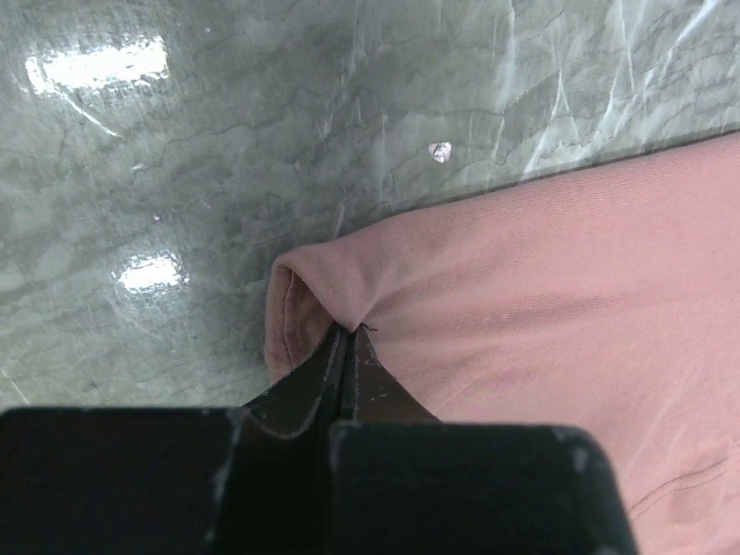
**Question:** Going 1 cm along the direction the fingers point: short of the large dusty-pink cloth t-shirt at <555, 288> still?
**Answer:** Yes.

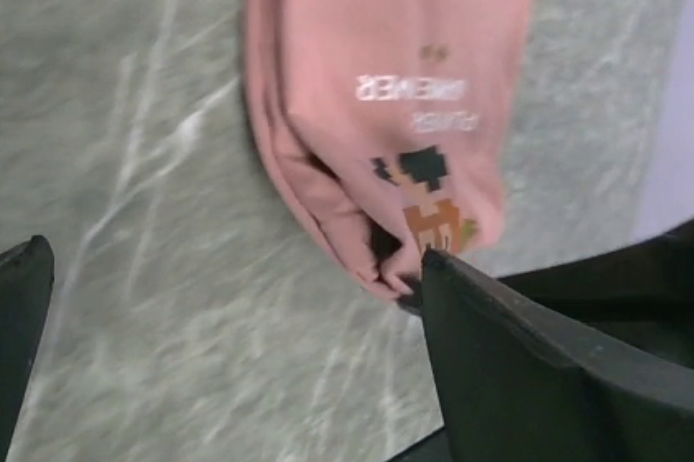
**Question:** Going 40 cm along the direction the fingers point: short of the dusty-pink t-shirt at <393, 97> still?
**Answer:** No.

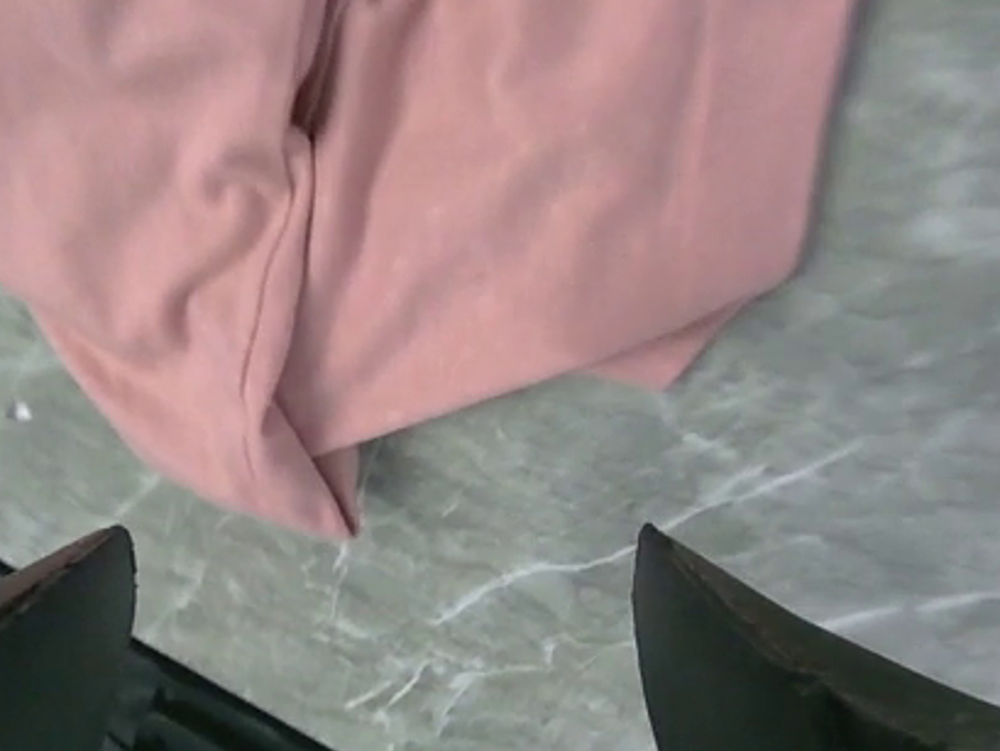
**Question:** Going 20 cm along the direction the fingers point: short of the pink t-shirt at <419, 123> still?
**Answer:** No.

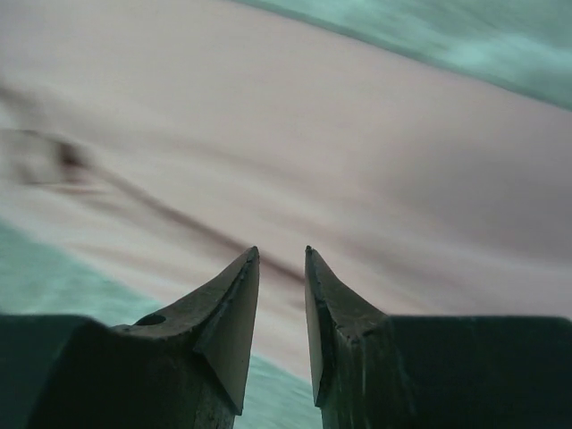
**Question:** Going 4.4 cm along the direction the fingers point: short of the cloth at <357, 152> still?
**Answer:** Yes.

